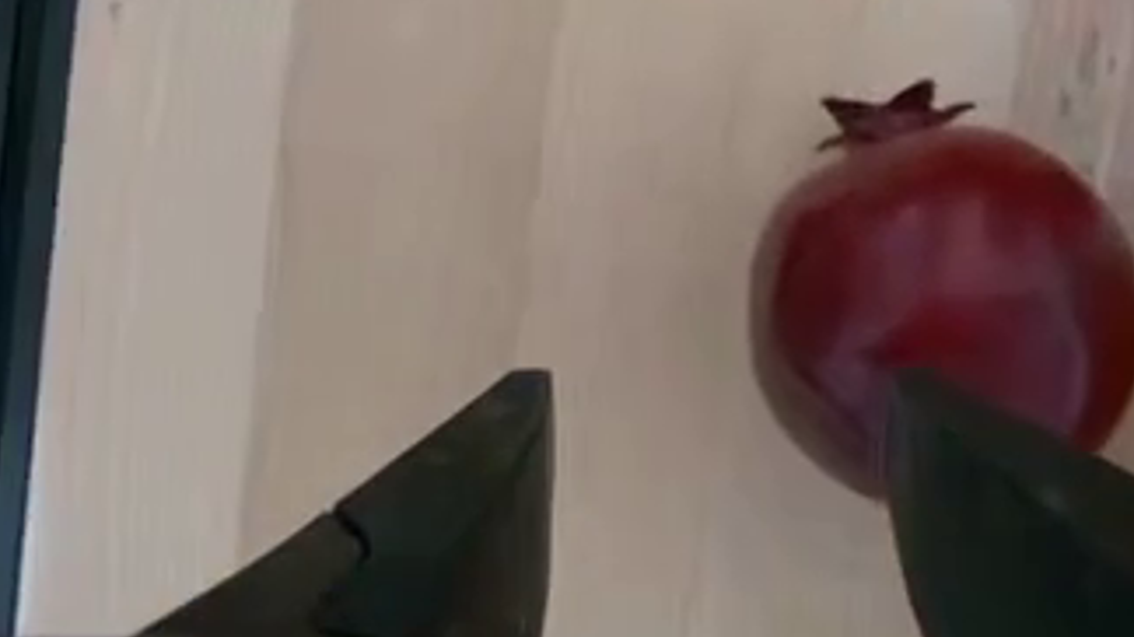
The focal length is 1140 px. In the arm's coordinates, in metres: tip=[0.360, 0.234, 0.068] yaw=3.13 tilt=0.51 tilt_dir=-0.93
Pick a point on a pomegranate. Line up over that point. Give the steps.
Pomegranate: pixel (943, 260)
Spot straight below the gripper: (766, 390)
Error right in the image ≈ 0.021 m
Error up in the image ≈ 0.015 m
Image right, in the arm's axes = (cos(yaw), sin(yaw)) = (cos(3.13), sin(3.13)) = (-1.000, 0.012)
Image up, in the arm's axes = (-sin(yaw), cos(yaw)) = (-0.012, -1.000)
Move = error right × image right + error up × image up = 0.021 × (-1.000, 0.012) + 0.015 × (-0.012, -1.000) = (-0.021, -0.015) m
Target = tip + move = (0.360, 0.234) + (-0.021, -0.015) = (0.339, 0.219) m
Length of the move = √((-0.021)² + (-0.015)²) = 0.026 m
Lined up to begin with (within 0.02 m)? 0.026 ≥ 0.02, so no
